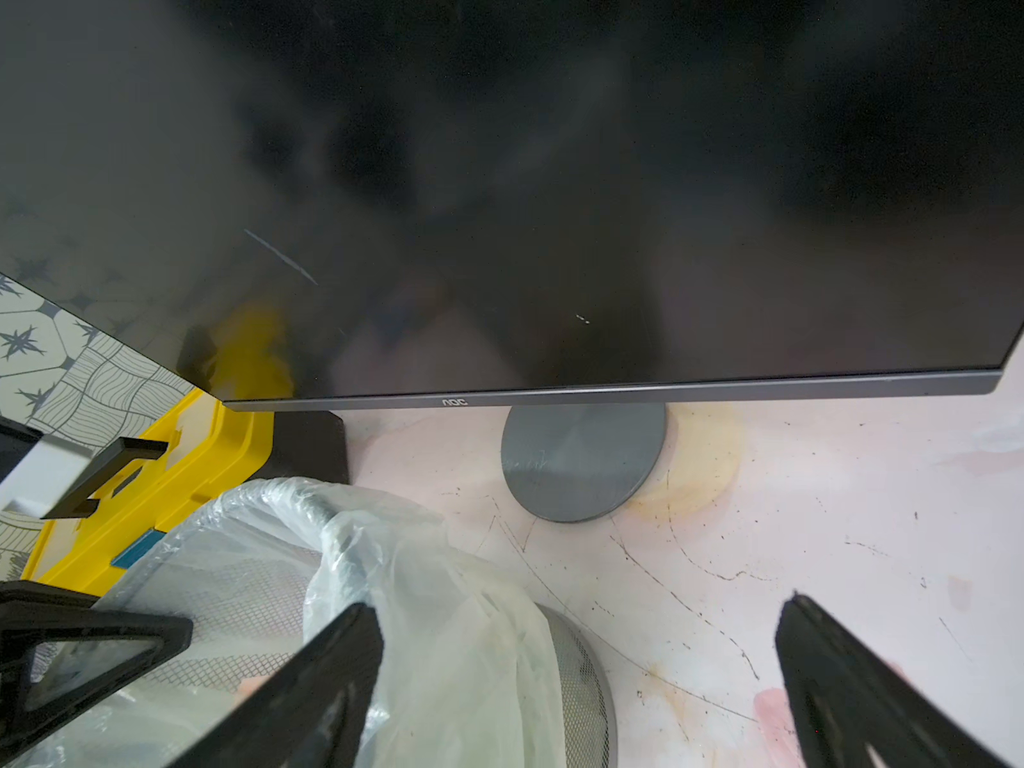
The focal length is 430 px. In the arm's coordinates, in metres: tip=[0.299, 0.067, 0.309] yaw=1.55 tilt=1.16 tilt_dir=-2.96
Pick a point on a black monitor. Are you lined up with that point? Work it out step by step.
Black monitor: at (564, 200)
Where the gripper would land if it went straight down: (750, 695)
Error right in the picture: about 0.001 m
Error up in the picture: about 0.132 m
Picture right, in the arm's axes = (cos(yaw), sin(yaw)) = (cos(1.55), sin(1.55)) = (0.021, 1.000)
Picture up, in the arm's axes = (-sin(yaw), cos(yaw)) = (-1.000, 0.021)
Move = error right * picture right + error up * picture up = 0.001 * (0.021, 1.000) + 0.132 * (-1.000, 0.021) = (-0.132, 0.004) m
Target = tip + move = (0.299, 0.067) + (-0.132, 0.004) = (0.167, 0.071) m
Length of the move = sqrt((-0.132)^2 + 0.004^2) = 0.132 m
Lined up (within 0.02 m)? 0.132 >= 0.02, so no
